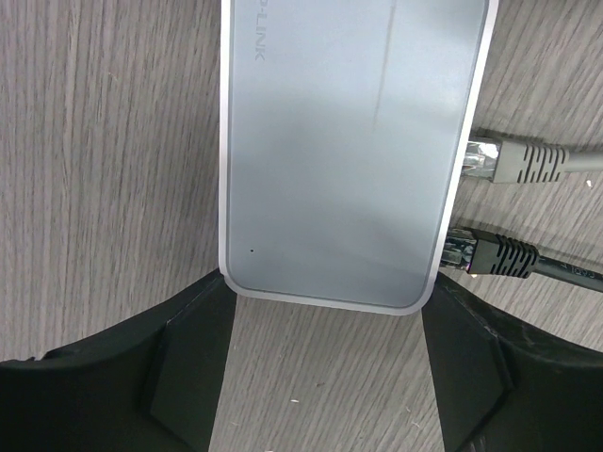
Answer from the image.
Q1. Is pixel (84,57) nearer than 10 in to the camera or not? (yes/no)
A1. Yes

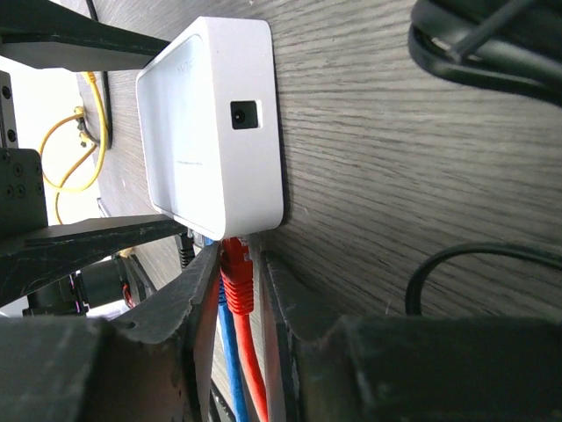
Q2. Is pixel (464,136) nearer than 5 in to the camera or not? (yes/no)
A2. Yes

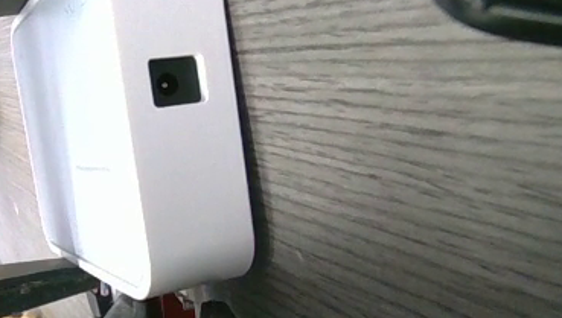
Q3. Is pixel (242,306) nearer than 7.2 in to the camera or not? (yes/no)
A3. Yes

